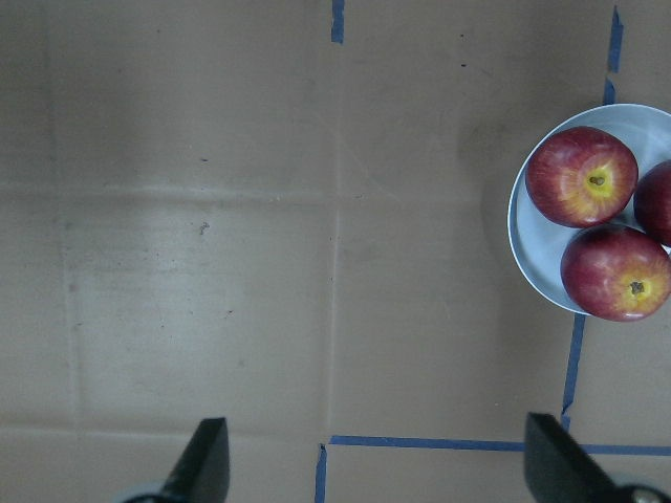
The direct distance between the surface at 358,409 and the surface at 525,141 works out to 294 millimeters.
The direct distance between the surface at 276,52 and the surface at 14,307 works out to 341 millimeters.
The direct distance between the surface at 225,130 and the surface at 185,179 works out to 58 millimeters.
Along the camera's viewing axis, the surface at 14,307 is 456 millimeters out.
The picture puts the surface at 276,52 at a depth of 412 millimeters.
